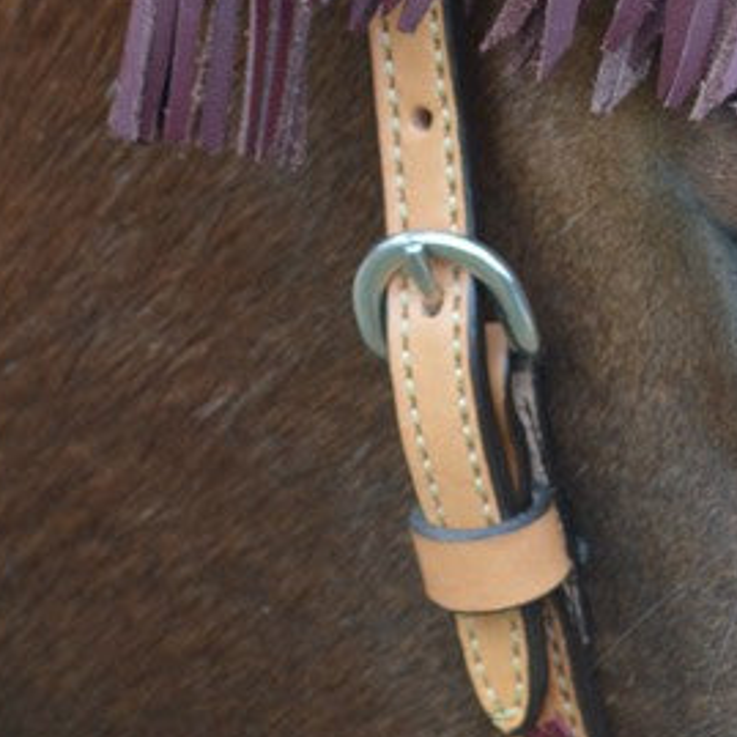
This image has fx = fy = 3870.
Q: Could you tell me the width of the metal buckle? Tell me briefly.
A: The metal buckle: about 2.8 cm.
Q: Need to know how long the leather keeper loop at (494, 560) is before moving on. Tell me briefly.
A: Estimated 2.5 cm.
